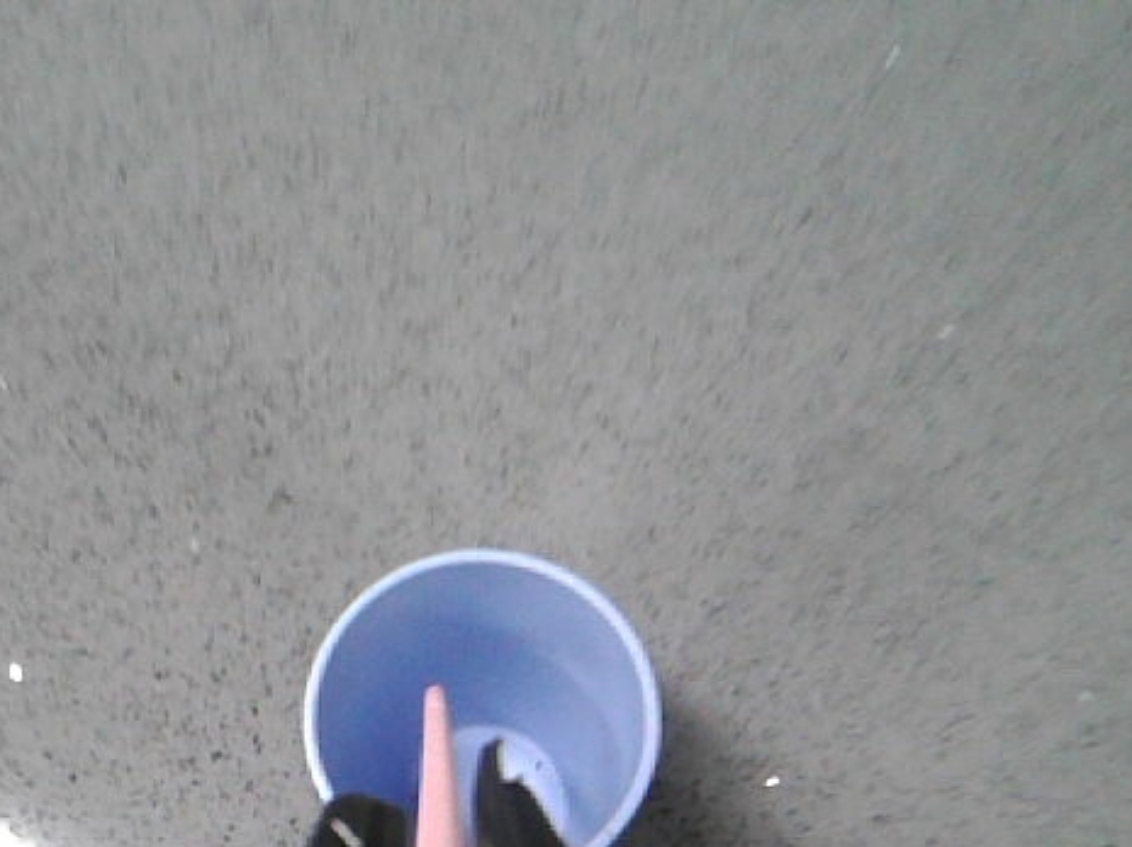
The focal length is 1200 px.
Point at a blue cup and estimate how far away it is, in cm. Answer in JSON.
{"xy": [541, 668], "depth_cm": 31.7}
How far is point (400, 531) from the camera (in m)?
0.400
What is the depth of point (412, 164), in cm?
46.4
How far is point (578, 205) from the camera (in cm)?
45.2
